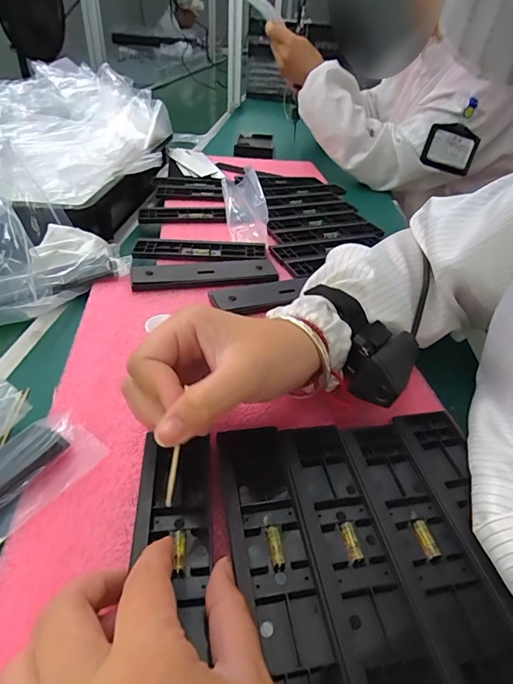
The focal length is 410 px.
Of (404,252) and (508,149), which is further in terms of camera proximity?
(508,149)

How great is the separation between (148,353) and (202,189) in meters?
0.524

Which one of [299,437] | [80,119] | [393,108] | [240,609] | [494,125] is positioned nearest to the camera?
[240,609]

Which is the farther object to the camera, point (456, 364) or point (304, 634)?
point (456, 364)

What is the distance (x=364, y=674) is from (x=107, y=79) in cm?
89.7

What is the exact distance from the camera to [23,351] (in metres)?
0.391

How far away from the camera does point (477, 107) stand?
0.738m

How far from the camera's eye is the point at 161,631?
14.0 centimetres

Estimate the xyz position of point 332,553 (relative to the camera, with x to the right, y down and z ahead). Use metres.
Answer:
(0.041, 0.115, 0.225)

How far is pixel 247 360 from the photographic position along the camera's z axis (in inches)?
8.97

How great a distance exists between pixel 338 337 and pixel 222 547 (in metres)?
0.150

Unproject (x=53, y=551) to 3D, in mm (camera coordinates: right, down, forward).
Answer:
(-108, 112, 220)

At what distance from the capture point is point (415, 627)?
19.5 cm

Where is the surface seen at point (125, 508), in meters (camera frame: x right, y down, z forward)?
(-0.077, 0.098, 0.243)

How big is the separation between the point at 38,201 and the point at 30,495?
0.372 meters

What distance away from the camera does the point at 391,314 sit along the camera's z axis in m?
0.312

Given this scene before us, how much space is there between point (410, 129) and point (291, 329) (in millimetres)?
703

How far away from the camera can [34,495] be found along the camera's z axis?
9.60 inches

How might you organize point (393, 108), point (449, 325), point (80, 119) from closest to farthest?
point (449, 325)
point (80, 119)
point (393, 108)

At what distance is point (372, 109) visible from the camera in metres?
1.120

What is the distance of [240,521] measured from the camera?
0.781 feet

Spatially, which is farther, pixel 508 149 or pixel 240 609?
pixel 508 149

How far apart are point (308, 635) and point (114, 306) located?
1.059 ft
